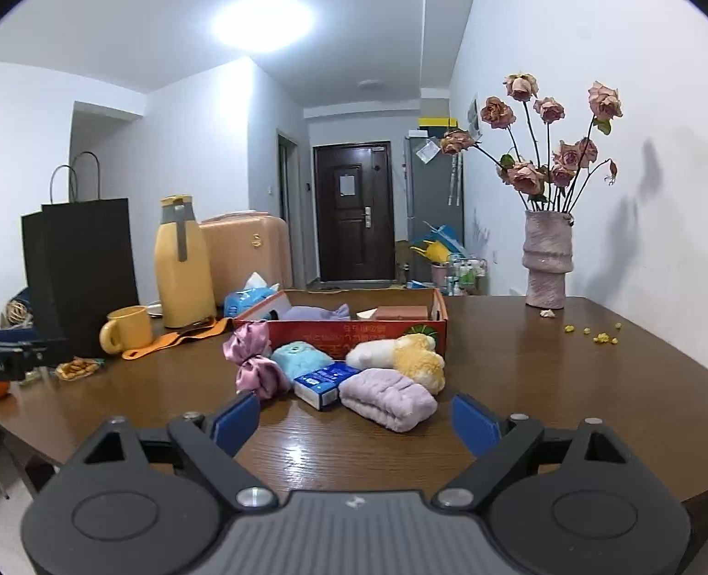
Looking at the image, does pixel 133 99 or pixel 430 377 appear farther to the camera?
pixel 133 99

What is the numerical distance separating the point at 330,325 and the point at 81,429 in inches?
15.35

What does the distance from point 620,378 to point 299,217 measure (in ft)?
14.601

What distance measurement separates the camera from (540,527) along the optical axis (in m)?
0.040

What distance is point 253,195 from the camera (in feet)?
10.160

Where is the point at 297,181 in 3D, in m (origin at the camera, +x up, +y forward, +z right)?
(1.445, 4.437, -0.765)

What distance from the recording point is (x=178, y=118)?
2925 mm

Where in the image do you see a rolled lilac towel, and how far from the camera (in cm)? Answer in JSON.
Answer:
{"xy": [386, 396], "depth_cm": 33.8}

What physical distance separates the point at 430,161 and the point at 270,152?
67.22 inches

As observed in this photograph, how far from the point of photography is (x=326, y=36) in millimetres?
2512

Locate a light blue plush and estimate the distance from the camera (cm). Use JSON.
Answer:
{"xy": [301, 357], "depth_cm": 45.6}

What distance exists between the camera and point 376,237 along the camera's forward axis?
5.095m

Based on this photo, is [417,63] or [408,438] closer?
[408,438]

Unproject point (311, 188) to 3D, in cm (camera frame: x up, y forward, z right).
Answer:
(150.8, 500.2, -63.5)

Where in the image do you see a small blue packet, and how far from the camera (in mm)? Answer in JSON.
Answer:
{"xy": [326, 382], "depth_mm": 395}

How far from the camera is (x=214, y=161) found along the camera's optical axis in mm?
2961

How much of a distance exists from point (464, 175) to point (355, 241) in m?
2.383

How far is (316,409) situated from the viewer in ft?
1.254

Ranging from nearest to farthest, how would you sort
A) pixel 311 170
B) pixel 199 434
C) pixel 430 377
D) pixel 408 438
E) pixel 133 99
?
1. pixel 199 434
2. pixel 408 438
3. pixel 430 377
4. pixel 133 99
5. pixel 311 170

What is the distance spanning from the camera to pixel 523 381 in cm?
41.0
